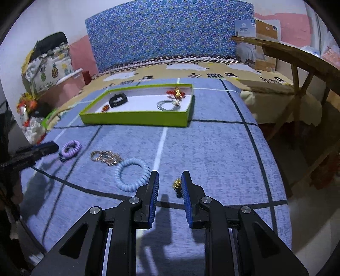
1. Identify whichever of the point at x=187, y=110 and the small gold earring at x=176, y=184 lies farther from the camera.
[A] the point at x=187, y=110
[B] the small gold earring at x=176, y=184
[A] the point at x=187, y=110
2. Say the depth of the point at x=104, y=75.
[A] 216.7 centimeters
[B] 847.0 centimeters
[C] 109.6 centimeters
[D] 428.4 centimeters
[C] 109.6 centimeters
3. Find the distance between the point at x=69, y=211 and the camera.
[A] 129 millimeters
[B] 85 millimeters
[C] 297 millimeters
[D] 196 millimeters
[A] 129 millimeters
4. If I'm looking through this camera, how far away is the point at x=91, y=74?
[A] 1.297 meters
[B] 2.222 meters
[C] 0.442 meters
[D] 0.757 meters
[A] 1.297 meters
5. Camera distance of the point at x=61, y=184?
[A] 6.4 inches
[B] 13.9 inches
[A] 6.4 inches
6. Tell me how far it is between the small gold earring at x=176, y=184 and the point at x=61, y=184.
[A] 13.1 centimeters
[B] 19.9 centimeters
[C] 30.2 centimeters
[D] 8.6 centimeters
[B] 19.9 centimeters
